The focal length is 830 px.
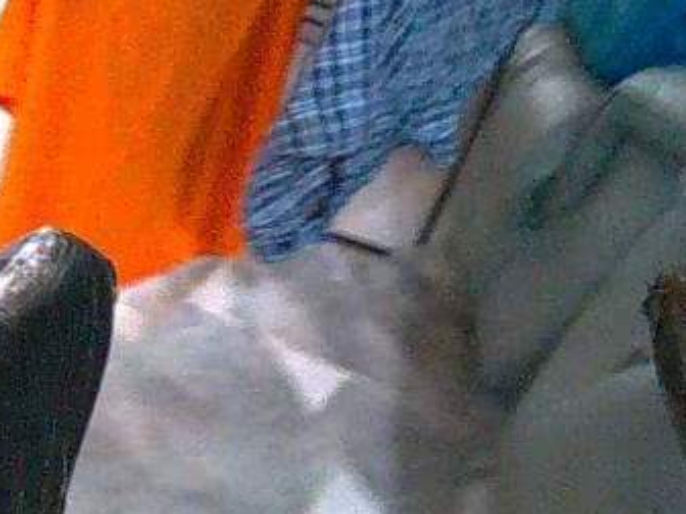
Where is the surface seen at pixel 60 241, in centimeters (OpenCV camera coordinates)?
(-3.2, -0.2, 9.2)

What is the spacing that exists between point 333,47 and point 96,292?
1.911 feet

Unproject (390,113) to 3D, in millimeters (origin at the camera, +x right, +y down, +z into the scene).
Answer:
(42, -128, 734)

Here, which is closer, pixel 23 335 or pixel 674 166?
pixel 23 335

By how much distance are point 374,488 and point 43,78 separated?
2.072ft

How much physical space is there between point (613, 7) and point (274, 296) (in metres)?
0.599

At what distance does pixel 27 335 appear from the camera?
0.243ft

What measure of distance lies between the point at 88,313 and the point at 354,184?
0.698m

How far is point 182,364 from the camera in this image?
103.3cm

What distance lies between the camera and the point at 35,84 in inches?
25.67

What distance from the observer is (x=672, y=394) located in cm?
9.9

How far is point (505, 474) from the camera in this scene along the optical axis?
0.913m

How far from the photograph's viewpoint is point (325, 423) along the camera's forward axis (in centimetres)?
106.3

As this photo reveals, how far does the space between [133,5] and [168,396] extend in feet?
1.616

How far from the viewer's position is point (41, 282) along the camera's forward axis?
0.082 m

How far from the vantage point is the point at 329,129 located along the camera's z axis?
2.239ft

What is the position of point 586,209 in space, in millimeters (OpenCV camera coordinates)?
(283, -56, 972)

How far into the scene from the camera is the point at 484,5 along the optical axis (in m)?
0.722

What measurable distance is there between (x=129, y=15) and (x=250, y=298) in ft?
1.823
